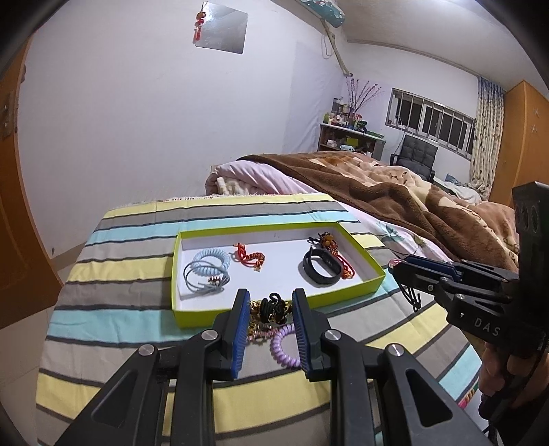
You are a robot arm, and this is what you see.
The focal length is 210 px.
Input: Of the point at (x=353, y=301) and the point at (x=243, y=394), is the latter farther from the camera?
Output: no
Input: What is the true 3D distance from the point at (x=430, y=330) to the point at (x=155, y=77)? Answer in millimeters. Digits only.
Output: 1495
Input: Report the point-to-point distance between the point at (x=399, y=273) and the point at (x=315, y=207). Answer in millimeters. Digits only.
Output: 355
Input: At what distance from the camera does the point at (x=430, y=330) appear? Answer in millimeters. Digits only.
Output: 222
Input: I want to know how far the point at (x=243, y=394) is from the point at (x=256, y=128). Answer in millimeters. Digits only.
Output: 1773
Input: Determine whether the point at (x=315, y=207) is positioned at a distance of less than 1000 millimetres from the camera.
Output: yes
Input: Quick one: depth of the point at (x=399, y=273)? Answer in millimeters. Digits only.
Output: 154
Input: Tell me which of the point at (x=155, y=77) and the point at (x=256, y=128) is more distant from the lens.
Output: point at (x=256, y=128)
